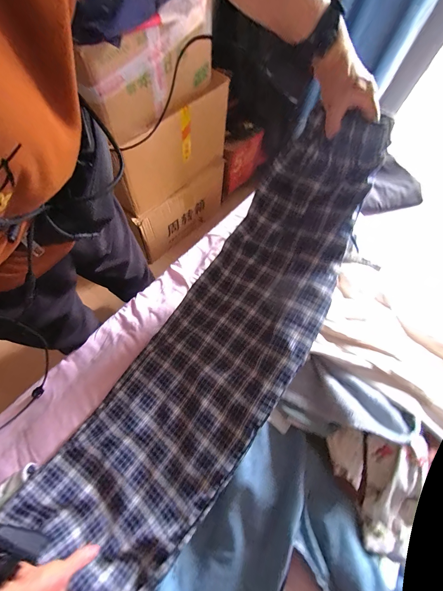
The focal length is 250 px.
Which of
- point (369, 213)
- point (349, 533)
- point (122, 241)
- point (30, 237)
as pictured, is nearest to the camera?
point (30, 237)

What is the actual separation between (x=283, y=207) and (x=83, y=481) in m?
0.64

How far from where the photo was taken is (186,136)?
0.89 meters

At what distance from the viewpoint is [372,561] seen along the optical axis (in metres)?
0.39

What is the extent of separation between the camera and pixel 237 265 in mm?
579

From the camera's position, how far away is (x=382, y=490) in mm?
427

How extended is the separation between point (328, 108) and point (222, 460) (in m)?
0.59

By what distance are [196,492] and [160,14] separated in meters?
1.04

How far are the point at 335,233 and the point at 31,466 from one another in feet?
2.38

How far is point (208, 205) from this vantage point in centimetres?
123.9

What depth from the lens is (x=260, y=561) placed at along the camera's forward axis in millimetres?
400

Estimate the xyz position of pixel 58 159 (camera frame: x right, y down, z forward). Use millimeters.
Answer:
(-145, -120, 217)

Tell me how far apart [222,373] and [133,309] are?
0.981ft

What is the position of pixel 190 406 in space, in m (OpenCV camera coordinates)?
(-0.063, 0.216, 0.484)

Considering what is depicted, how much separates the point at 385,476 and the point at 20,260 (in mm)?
650

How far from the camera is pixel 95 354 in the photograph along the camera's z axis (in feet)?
1.92

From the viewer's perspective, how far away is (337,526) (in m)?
0.42

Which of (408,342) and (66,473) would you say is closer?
(66,473)

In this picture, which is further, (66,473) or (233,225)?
(233,225)

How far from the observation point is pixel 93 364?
569 mm

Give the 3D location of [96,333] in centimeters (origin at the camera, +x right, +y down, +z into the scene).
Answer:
(-31.7, 9.5, 61.6)

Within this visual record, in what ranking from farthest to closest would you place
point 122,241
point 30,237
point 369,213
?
point 369,213
point 122,241
point 30,237

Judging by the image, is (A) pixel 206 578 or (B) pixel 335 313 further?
(B) pixel 335 313
